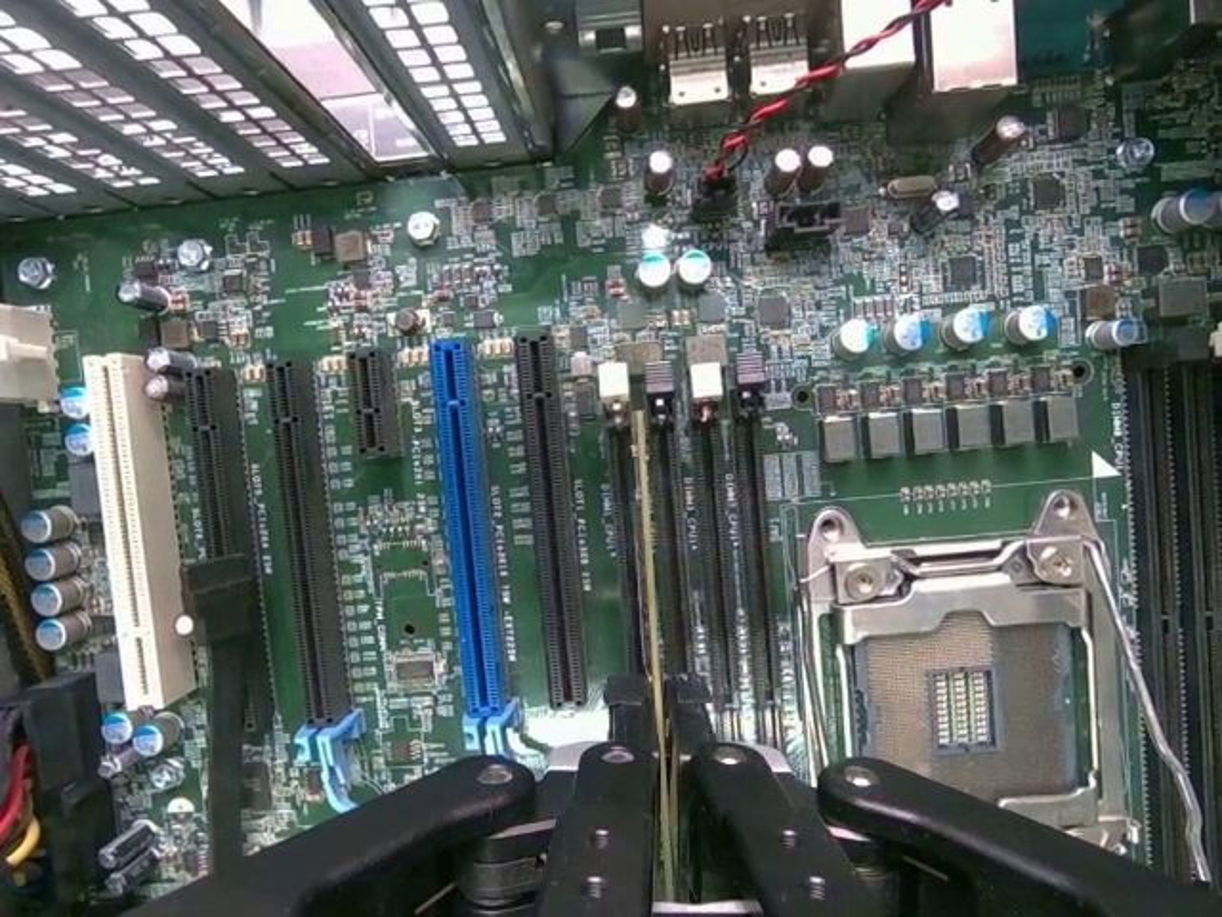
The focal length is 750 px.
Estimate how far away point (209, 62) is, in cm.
12.5
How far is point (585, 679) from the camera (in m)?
0.19
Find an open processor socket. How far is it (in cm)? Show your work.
Position in the image: (953, 696)
Endpoints: (808, 691), (1119, 668)
Size in pixels = sqrt((1119 - 808)^2 + (691 - 668)^2) = 312 px
Physical size: about 7.5 cm
Depth = focal length * physical size / size in pixels = 750 * 7.5 / 312 = 18.0 cm
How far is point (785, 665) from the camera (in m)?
0.18
